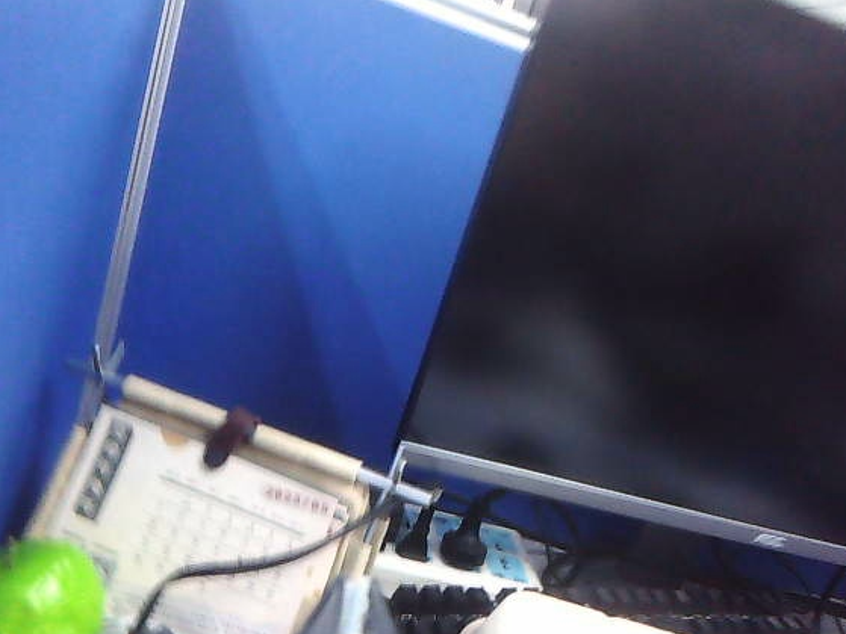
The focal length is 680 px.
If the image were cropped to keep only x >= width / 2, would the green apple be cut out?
Yes
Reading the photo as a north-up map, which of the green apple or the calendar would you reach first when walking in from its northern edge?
The calendar
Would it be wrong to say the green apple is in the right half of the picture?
Yes
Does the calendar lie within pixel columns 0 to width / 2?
Yes
